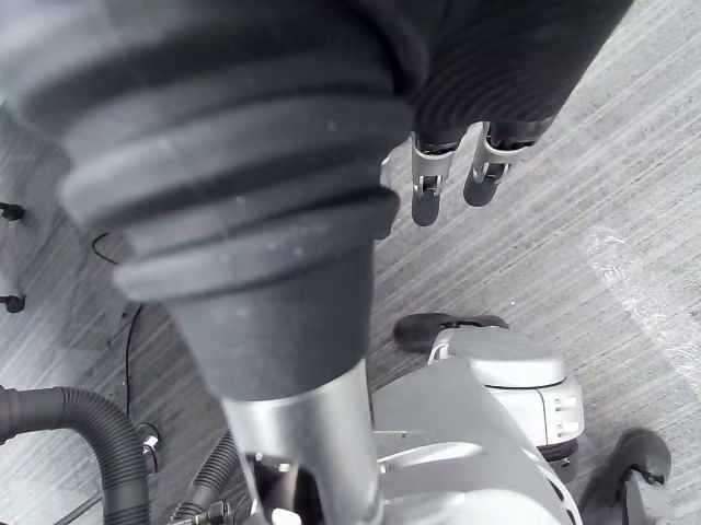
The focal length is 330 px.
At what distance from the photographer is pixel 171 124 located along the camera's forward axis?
0.156 feet

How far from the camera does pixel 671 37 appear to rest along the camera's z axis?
0.482 metres

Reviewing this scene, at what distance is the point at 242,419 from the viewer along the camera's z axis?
0.265 ft

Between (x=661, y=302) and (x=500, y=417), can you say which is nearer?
(x=500, y=417)

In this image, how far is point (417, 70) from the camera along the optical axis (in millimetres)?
79

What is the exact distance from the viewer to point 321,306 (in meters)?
0.062

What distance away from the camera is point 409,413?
206 mm

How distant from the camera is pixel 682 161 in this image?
0.475m

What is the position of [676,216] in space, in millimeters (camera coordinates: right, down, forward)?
(482, -88, 477)

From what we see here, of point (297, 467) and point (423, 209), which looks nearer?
point (297, 467)

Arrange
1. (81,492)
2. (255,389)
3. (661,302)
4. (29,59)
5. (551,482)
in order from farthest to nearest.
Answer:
(81,492) → (661,302) → (551,482) → (255,389) → (29,59)

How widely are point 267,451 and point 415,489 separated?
87 mm

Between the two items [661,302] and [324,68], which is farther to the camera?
[661,302]

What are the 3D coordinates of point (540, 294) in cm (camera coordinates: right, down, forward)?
(31.8, 3.0, 53.7)

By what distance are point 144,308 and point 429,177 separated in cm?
93.8

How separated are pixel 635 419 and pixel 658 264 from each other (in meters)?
0.232

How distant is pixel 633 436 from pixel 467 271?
0.331m

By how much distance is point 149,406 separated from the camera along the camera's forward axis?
2.858 feet

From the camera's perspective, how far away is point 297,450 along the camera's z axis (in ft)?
0.267

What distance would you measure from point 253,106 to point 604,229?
62.4cm

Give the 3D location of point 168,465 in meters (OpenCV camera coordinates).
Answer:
(-0.448, 0.483, 0.846)

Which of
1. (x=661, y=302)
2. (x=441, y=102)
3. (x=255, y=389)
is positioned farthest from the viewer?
(x=661, y=302)

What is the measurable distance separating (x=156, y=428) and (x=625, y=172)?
1.127 metres
